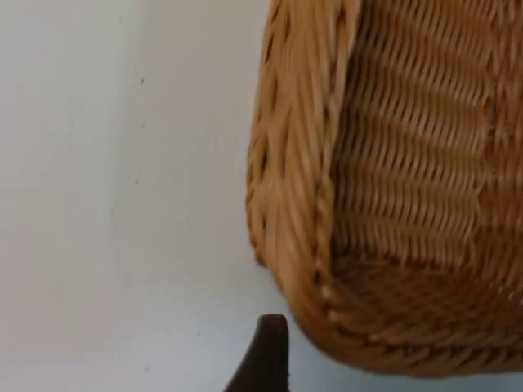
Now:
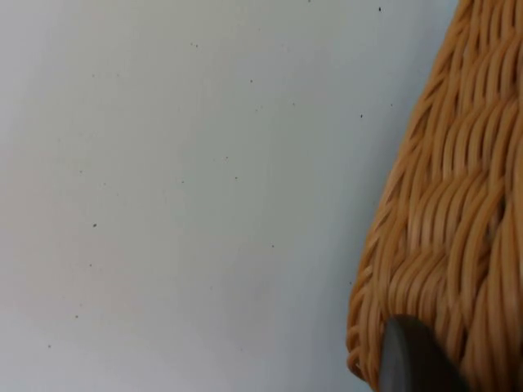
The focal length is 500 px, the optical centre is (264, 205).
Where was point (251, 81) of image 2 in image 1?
out of view
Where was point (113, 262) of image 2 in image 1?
[167, 126]
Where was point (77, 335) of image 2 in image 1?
[141, 201]
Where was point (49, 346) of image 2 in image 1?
[115, 213]
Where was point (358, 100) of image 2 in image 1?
out of view
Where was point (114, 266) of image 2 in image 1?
[169, 131]
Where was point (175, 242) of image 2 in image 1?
[229, 105]
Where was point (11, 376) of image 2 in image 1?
[81, 242]
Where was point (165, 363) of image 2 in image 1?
[234, 231]
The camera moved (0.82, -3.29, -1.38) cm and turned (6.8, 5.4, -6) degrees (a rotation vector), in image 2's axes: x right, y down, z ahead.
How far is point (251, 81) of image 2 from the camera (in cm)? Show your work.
Same point in image 1: out of view, so can't triangulate
Estimated depth ≈ 23.8 cm
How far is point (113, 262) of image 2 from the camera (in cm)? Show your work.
Same point in image 1: (167, 126)
Lens distortion: small
Corrected for the turn = (167, 126) rotated by (-6.8, -5.4, 6) degrees = (125, 173)
Parallax in y = 173 − 262 = -89 px
Pixels from centre = 173 − 205 = -32 px
Depth = (focal length × move down − pixels from centre × move ahead) ÷ parallax = (500 × (-3.29) − (-32) × (-1.38)) ÷ (-89) = (-1645 − 44.16) ÷ (-89) = -1689.16 ÷ (-89) = 19.0 cm
